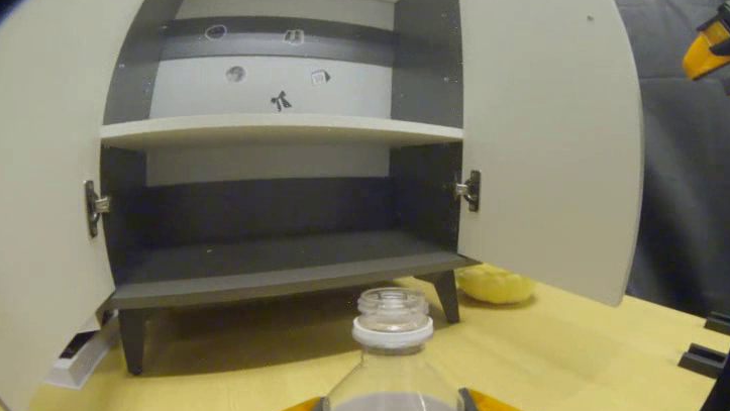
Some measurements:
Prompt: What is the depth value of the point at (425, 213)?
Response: 22.1 inches

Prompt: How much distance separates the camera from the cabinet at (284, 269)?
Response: 16.2 inches

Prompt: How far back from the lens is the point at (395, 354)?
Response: 4.3 inches

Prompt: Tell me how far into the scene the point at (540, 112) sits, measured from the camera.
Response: 13.0 inches

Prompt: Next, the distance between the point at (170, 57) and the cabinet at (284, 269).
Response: 21.0 inches

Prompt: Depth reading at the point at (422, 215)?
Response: 22.5 inches

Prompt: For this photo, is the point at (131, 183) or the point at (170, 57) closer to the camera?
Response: the point at (131, 183)

